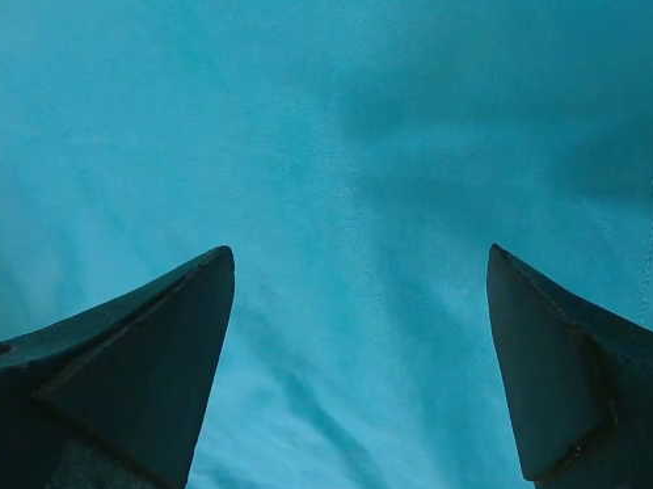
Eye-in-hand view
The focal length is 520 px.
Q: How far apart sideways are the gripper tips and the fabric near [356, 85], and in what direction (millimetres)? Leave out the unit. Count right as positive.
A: -2
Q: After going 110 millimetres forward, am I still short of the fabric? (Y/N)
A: N.
